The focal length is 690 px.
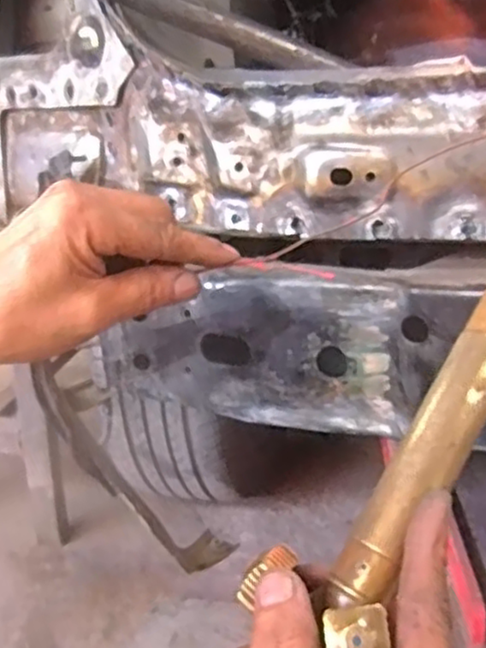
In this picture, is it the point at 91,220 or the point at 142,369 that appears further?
the point at 142,369

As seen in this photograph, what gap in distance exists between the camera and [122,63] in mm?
528

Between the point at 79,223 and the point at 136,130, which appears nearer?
the point at 79,223

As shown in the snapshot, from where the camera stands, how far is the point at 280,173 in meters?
0.47

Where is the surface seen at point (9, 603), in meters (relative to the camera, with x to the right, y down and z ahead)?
(-0.390, 0.470, 1.187)

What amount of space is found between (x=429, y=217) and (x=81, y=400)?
1.799 ft

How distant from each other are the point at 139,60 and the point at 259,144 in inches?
4.84

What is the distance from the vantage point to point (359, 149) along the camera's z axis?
439mm

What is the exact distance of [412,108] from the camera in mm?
424

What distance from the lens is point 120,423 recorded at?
3.959 ft

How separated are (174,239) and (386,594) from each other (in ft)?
0.63

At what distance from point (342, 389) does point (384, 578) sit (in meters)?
0.22

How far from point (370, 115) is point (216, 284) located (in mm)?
159

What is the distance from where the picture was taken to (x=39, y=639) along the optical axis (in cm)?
111.3

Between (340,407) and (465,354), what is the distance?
196mm

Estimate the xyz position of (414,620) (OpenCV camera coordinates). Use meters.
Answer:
(0.059, 0.102, 0.235)

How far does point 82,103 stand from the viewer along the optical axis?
1.842 feet

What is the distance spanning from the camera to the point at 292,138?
0.46m

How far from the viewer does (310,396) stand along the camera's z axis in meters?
0.48

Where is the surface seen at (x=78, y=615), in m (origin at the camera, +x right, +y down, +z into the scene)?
(-0.272, 0.486, 1.171)
